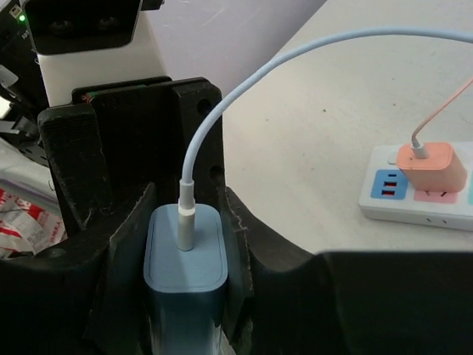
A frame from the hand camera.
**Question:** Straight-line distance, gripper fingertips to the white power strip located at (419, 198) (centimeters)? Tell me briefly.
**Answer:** 26.6 cm from the fingertips.

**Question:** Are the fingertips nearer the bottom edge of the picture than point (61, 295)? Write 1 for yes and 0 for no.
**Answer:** 0.

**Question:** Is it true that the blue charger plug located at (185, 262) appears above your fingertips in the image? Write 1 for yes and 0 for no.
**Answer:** 0.

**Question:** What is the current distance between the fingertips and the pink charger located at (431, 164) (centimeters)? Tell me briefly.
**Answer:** 23.7 cm from the fingertips.

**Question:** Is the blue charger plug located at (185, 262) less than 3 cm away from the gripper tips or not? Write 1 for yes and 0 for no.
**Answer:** 0

